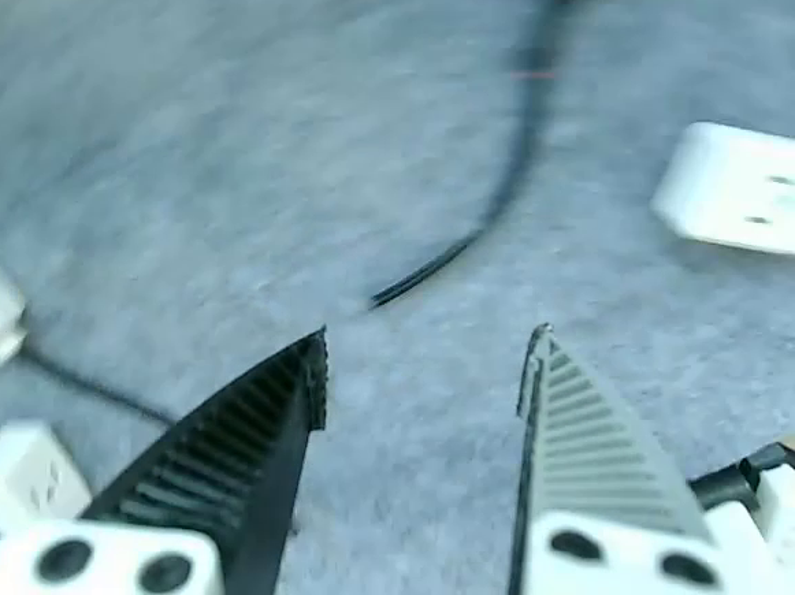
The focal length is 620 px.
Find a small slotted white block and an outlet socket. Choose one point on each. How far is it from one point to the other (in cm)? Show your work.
Small slotted white block: at (21, 478), depth ≈ 24.0 cm
Outlet socket: at (734, 183), depth ≈ 18.4 cm
Difference in the image plane ≈ 26.3 cm
Depth difference = 24.0 - 18.4 = 5.6 cm
Distance = √(difference in the image plane² + depth difference²) = √(26.3² + 5.6²) = 26.9 cm
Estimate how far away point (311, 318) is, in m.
0.22
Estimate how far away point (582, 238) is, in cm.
20.3
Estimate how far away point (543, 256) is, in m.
0.21
